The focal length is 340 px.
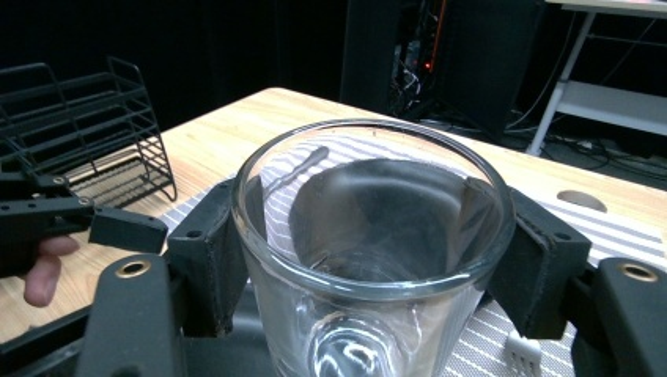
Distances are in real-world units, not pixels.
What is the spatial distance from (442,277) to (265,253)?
3.3cm

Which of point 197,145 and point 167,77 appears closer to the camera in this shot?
point 197,145

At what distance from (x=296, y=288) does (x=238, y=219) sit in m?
0.021

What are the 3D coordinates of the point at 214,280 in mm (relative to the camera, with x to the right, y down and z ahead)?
(-25, 20, 73)

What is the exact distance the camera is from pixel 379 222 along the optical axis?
5.08 inches

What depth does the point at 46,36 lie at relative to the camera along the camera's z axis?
0.866m

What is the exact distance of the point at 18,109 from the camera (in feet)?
2.222

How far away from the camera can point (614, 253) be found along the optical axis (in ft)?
1.067

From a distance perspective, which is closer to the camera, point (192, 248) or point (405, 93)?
point (192, 248)

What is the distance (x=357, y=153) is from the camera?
11.8 centimetres

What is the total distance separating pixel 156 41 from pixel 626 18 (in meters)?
1.812

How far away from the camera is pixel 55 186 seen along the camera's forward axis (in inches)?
7.66

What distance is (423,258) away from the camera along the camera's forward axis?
11.8 cm

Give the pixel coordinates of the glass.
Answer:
(370,242)

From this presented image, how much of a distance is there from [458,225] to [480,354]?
19.7 centimetres

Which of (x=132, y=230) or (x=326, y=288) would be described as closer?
(x=326, y=288)

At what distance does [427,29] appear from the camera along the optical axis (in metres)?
1.805

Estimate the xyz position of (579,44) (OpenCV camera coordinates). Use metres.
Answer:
(0.987, -0.575, 1.355)
